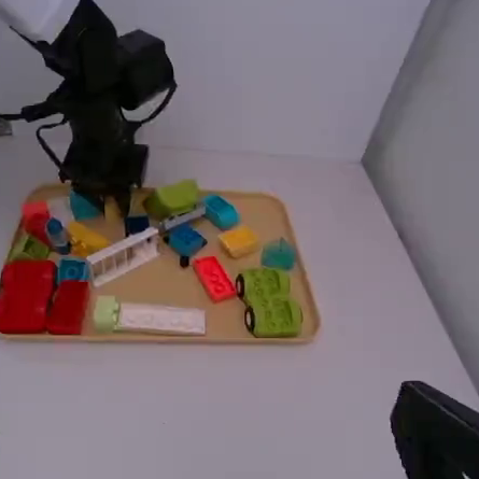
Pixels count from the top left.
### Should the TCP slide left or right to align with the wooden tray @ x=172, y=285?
left

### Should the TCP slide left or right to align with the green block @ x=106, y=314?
left

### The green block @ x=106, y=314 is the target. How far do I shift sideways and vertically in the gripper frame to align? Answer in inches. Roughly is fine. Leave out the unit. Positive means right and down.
-4, 7

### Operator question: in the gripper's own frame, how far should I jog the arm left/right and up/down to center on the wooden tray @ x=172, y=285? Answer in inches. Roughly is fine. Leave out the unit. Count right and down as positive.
-1, 8

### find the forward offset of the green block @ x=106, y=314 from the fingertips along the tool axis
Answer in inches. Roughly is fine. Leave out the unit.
12

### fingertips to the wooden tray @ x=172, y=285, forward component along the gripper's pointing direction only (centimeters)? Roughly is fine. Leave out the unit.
38

